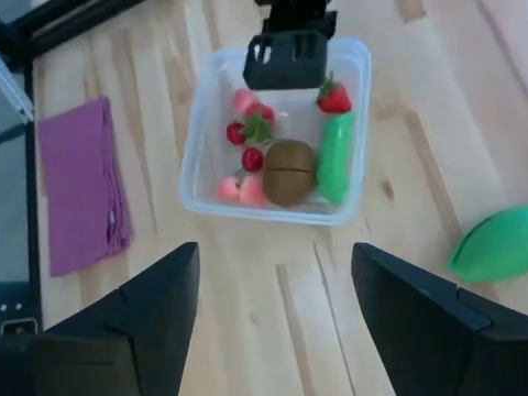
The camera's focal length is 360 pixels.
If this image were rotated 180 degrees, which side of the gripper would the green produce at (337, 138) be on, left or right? left
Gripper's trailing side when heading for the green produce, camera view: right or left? left
